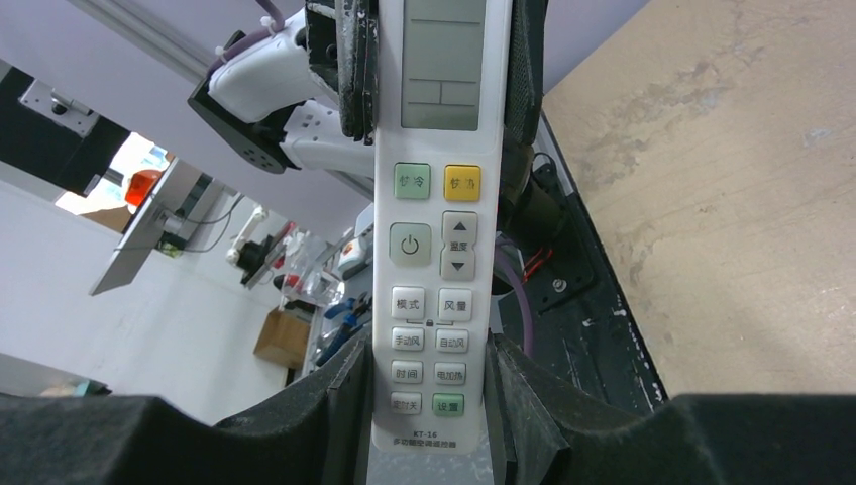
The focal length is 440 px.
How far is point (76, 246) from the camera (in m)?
2.395
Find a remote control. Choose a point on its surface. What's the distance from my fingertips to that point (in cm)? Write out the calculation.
Where the fingertips would meet: at (430, 326), depth ≈ 14.8 cm
Remote control: at (444, 35), depth ≈ 11.2 cm
Forward = object depth - fingertip depth = 11.2 - 14.8 = -3.6 cm
Right of the fingertips ≈ 0.4 cm
Down from the fingertips ≈ -8.1 cm
Total distance = sqrt(forward^2 + right^2 + down^2) = sqrt((-3.6)^2 + 0.4^2 + (-8.1)^2) = 8.9 cm
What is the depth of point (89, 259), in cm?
240.2
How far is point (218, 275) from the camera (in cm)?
280.9
